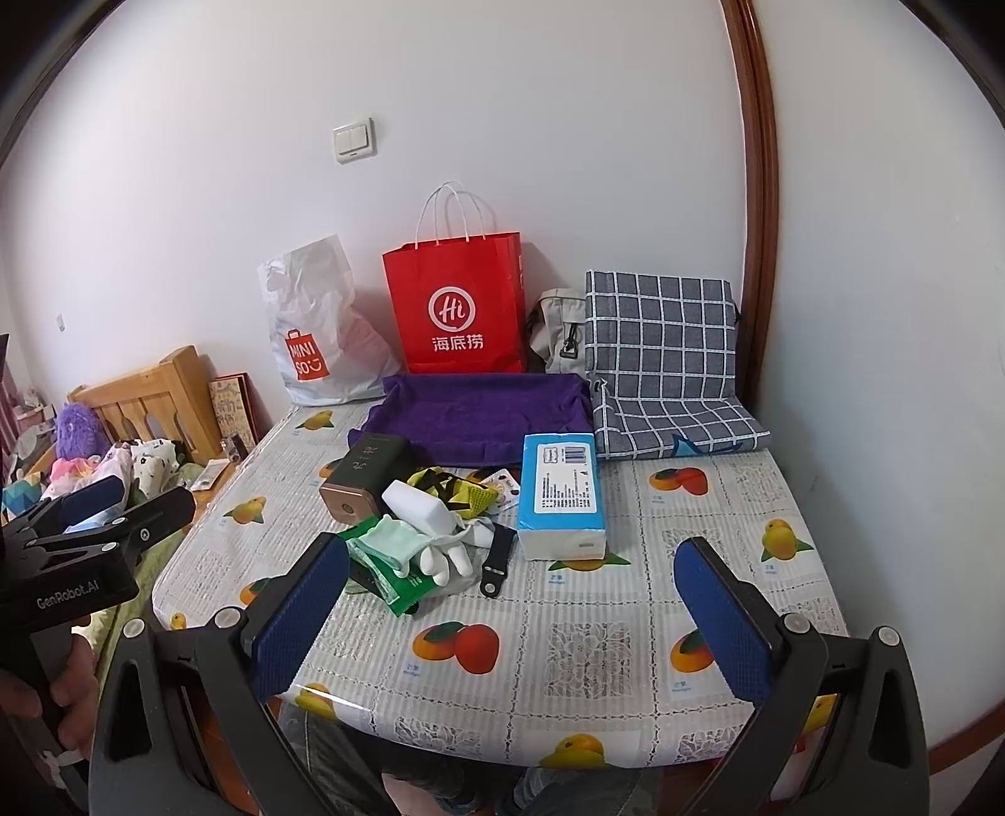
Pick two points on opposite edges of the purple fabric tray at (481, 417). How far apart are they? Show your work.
Physical size ≈ 36.0 cm
Opposite edges: (365, 420), (593, 420)
Apparent size = 593 - 365 = 228 px
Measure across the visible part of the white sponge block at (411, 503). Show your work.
Physical size ≈ 9.6 cm
Opposite edges: (386, 488), (457, 532)
Apparent size = √((457 - 386)² + (532 - 488)²) = 84 px
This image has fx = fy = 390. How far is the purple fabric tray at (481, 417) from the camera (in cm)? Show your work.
Depth = focal length · physical size / apparent size = 390 · 36.0 / 228 = 61.6 cm
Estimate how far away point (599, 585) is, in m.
0.37
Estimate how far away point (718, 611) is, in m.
0.08
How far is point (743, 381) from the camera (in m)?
0.75
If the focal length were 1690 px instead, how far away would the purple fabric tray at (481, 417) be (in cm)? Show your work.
Depth = focal length · physical size / apparent size = 1690 · 36.0 / 228 = 266.8 cm
